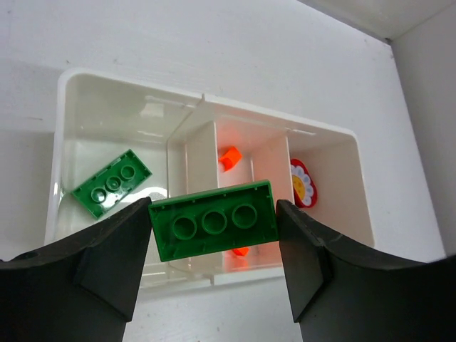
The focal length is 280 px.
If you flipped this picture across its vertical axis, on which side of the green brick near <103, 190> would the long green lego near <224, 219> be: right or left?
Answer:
Left
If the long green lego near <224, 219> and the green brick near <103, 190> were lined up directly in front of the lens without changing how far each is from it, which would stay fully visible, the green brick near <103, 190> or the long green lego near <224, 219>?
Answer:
The long green lego
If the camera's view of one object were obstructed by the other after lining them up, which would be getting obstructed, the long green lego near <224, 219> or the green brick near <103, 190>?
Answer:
The green brick
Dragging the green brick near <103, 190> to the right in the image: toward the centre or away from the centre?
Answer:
Toward the centre
